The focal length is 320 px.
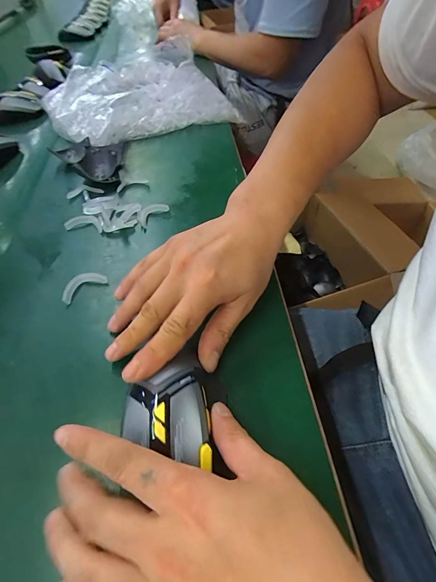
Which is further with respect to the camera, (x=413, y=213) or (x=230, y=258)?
(x=413, y=213)

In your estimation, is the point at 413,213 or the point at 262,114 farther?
the point at 413,213

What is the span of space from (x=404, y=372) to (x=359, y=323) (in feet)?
0.496

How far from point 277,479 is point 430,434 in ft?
0.472

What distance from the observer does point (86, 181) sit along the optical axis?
432mm

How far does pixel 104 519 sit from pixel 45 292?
0.240 metres

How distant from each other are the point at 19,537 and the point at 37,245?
2.182ft

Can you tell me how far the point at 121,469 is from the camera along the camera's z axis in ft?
0.571

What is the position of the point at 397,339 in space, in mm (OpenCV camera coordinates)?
(174, 47, 308)

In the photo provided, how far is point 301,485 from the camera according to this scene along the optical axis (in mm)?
182

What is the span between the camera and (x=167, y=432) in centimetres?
20.9

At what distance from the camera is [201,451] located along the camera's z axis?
0.669ft

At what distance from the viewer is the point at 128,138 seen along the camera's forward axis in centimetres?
52.7

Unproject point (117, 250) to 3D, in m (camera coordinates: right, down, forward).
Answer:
(-0.116, -0.047, 0.367)

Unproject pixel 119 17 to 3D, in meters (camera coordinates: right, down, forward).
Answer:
(-0.301, -0.836, 0.976)

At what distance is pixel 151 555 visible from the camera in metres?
0.157

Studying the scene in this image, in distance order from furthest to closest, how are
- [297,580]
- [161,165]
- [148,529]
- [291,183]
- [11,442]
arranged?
[11,442] > [161,165] > [291,183] > [148,529] > [297,580]

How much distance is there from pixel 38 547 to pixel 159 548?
73.4 centimetres

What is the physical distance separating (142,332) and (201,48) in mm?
813

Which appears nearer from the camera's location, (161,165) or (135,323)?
(135,323)

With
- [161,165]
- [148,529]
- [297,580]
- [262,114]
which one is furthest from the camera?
[262,114]

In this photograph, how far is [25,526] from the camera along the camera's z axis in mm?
674

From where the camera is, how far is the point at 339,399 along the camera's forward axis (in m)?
0.345
